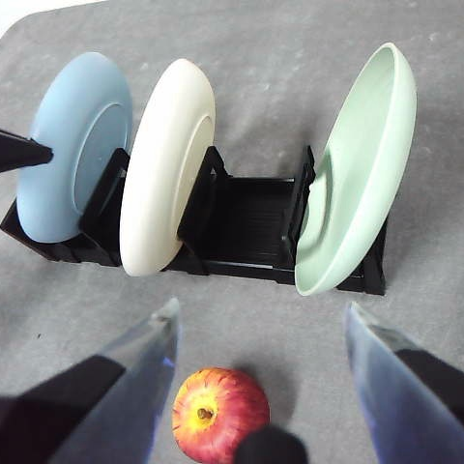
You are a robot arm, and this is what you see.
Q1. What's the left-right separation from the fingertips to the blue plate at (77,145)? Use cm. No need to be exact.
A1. 17 cm left to line up with the blue plate at (77,145).

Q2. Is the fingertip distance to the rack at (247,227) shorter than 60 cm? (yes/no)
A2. yes

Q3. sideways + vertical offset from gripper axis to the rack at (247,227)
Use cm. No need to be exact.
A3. The alignment correction needed for the rack at (247,227) in gripper coordinates is 2 cm left and 9 cm down.

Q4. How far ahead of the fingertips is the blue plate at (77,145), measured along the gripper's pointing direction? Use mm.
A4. Still 277 mm.

